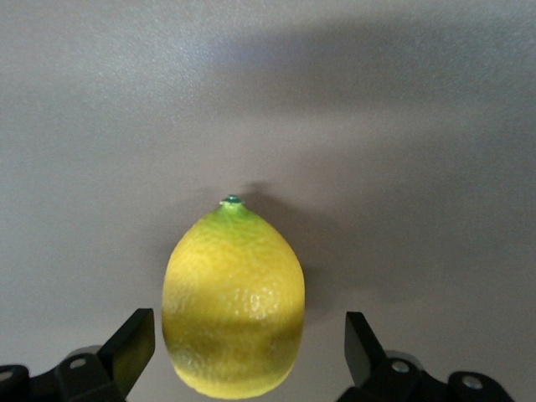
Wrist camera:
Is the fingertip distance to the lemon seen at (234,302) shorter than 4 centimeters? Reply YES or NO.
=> NO
